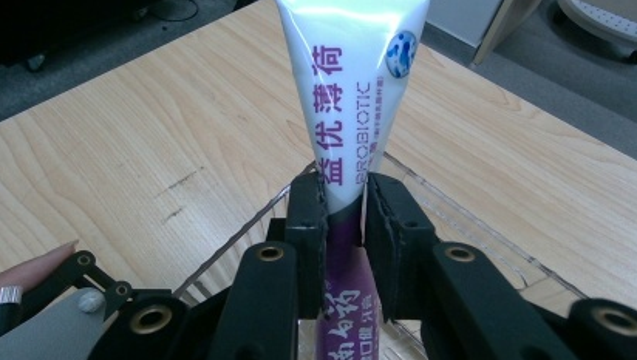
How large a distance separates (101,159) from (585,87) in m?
1.577

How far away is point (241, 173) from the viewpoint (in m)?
0.254

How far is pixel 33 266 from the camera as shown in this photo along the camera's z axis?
5.38 inches

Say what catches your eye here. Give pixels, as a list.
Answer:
- clear ribbed container [458, 221]

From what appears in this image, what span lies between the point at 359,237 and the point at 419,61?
11.60 inches

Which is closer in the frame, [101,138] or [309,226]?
[309,226]

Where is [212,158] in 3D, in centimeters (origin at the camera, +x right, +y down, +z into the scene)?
(-8.2, -1.7, 26.0)

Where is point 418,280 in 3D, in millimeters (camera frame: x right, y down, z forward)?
(23, 23, 77)

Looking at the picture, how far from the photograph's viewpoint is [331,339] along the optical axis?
102 mm

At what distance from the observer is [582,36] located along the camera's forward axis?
1.450 m

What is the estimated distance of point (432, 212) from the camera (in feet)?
0.810

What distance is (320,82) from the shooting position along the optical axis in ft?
0.277

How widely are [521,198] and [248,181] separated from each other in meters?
0.210

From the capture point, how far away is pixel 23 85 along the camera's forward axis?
1.125 metres

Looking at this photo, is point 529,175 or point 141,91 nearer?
point 529,175

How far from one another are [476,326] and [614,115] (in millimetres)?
1544

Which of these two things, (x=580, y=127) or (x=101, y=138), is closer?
(x=101, y=138)

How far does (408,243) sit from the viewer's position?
0.249ft
